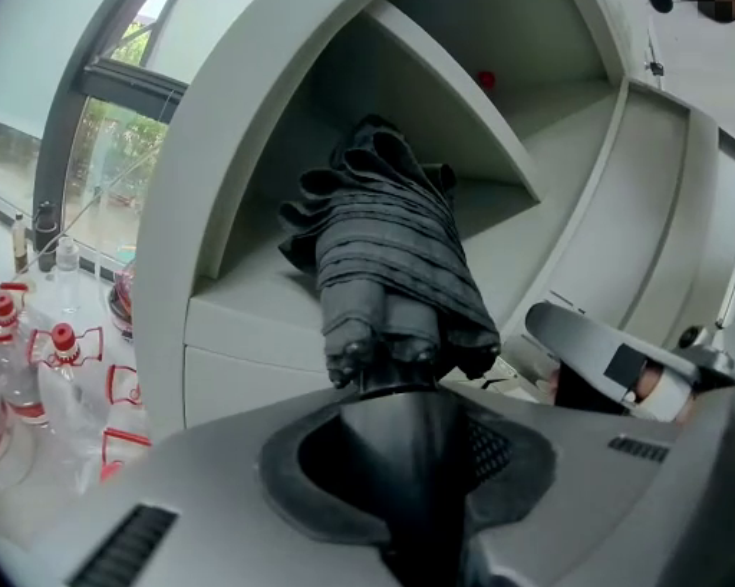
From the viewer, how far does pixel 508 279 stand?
0.217 metres

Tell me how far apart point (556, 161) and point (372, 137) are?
26.6cm

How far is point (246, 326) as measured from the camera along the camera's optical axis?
0.104 m

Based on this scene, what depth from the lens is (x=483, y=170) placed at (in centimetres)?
23.0

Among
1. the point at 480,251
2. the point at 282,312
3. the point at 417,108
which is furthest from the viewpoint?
the point at 480,251

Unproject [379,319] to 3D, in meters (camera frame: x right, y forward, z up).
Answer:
(0.005, 0.082, -0.010)

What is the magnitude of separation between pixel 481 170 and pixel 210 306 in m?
0.311

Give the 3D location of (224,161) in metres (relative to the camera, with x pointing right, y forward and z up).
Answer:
(-0.055, 0.066, 0.047)

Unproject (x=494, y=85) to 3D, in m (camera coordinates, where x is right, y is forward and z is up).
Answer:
(0.237, 0.273, 0.416)

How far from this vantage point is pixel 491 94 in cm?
29.0

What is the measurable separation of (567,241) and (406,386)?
207 millimetres

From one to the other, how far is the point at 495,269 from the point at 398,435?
234 millimetres

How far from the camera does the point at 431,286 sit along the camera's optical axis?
0.087m

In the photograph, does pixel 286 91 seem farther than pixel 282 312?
No

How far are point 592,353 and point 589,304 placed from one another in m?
0.126

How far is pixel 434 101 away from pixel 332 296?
19.9 centimetres

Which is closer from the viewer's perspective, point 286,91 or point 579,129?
point 286,91

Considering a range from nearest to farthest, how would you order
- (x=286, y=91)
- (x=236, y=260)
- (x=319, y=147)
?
1. (x=286, y=91)
2. (x=236, y=260)
3. (x=319, y=147)

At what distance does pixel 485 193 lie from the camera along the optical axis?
0.274 metres

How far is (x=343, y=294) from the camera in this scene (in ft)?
0.285

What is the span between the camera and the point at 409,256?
89mm

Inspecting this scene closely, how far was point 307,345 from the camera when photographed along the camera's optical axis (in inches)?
4.75
